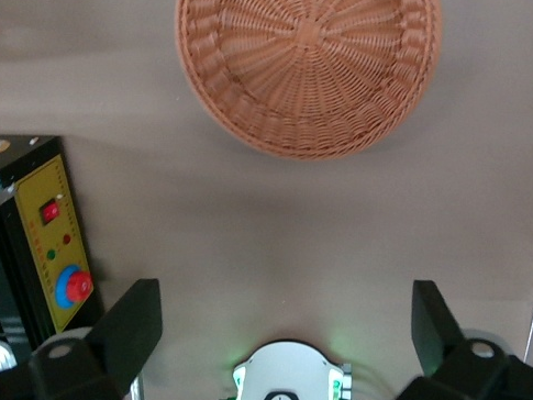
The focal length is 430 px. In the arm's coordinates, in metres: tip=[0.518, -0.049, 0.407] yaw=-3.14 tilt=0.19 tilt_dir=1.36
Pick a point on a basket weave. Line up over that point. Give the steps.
Basket weave: pixel (310, 12)
Where the gripper would land: (322, 82)
Error right in the picture: about -0.014 m
Error up in the picture: about 0.083 m
Picture right, in the arm's axes = (cos(yaw), sin(yaw)) = (cos(-3.14), sin(-3.14)) = (-1.000, -0.002)
Picture up, in the arm's axes = (-sin(yaw), cos(yaw)) = (0.002, -1.000)
Move = error right * picture right + error up * picture up = -0.014 * (-1.000, -0.002) + 0.083 * (0.002, -1.000) = (0.014, -0.083) m
Target = tip + move = (0.518, -0.049) + (0.014, -0.083) = (0.532, -0.132) m
Distance to move = sqrt(0.014^2 + (-0.083)^2) = 0.084 m
Lined up to begin with (within 0.02 m)? 0.084 >= 0.02, so no
